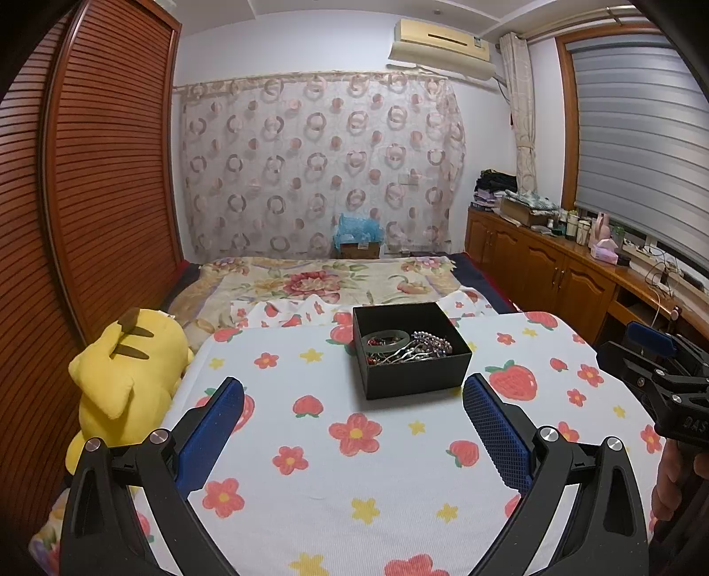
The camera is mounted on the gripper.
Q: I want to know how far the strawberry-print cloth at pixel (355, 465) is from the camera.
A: 0.23 metres
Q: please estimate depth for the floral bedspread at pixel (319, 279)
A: 1.30 metres
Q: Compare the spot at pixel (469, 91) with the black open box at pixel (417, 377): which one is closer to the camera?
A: the black open box at pixel (417, 377)
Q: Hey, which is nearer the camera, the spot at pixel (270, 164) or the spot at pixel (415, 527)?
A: the spot at pixel (415, 527)
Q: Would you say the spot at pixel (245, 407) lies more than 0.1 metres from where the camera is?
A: yes
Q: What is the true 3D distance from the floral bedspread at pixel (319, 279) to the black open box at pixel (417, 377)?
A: 1.04 metres
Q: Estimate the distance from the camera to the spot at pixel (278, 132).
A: 1.72 metres
